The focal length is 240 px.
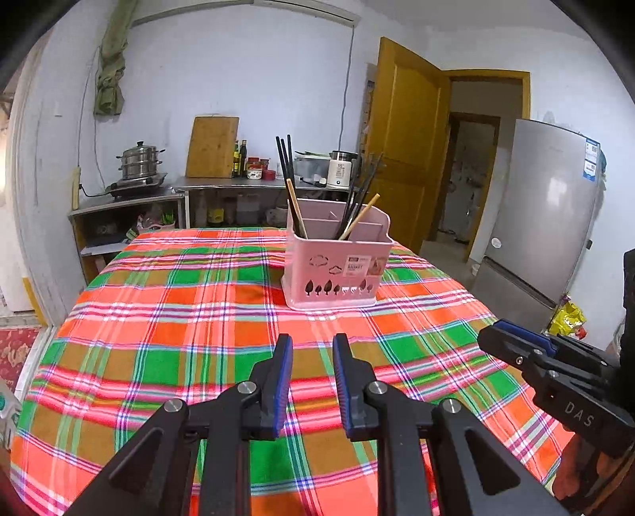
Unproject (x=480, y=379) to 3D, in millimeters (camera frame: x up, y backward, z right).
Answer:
(-137, -252, 224)

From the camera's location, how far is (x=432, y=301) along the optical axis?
412 millimetres

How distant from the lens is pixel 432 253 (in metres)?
2.85

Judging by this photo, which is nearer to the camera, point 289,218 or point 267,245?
point 289,218

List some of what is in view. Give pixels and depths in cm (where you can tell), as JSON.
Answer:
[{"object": "plaid tablecloth", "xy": [178, 317], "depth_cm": 29.1}, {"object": "steamer pot", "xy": [141, 160], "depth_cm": 100.2}, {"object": "pink utensil holder", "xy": [337, 262], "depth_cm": 33.4}, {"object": "steel counter", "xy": [258, 182], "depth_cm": 137.2}, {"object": "yellow door", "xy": [405, 143], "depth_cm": 156.3}, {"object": "silver fridge", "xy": [543, 214]}]

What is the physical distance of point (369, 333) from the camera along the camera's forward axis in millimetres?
326

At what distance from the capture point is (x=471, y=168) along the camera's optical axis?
3079 millimetres

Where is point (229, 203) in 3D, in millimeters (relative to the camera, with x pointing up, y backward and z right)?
(508, -1549, -581)

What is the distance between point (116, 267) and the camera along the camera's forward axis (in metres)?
0.36

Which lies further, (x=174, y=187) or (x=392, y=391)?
(x=174, y=187)

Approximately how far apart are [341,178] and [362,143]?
22.41 inches

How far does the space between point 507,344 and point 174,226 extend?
1430 mm

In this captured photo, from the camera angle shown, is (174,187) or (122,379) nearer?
(122,379)

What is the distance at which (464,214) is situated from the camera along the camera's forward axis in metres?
3.54

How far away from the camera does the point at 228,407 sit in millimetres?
67

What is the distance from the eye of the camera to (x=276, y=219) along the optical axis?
169.0 centimetres

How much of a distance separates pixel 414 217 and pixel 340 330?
1.95m

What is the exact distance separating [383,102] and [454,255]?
235.2cm
